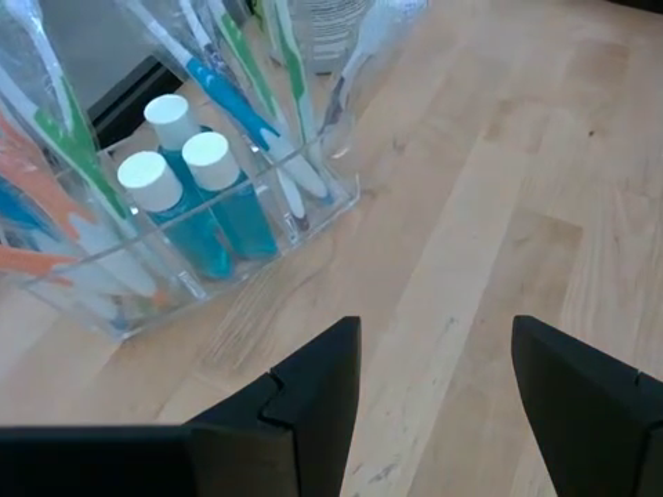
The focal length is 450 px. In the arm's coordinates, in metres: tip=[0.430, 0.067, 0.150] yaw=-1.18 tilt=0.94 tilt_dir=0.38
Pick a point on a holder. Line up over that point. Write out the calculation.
Holder: at (224, 262)
Spot straight below the gripper: (407, 448)
Error right in the picture ≈ -0.109 m
Error up in the picture ≈ 0.099 m
Picture right, in the arm's axes = (cos(yaw), sin(yaw)) = (cos(-1.18), sin(-1.18)) = (0.381, -0.925)
Picture up, in the arm's axes = (-sin(yaw), cos(yaw)) = (0.925, 0.381)
Move = error right · picture right + error up · picture up = -0.109 · (0.381, -0.925) + 0.099 · (0.925, 0.381) = (0.050, 0.139) m
Target = tip + move = (0.430, 0.067) + (0.050, 0.139) = (0.480, 0.206) m
Distance to move = √(0.050² + 0.139²) = 0.148 m
Lined up before moving (within 0.02 m)? 0.148 ≥ 0.02, so no
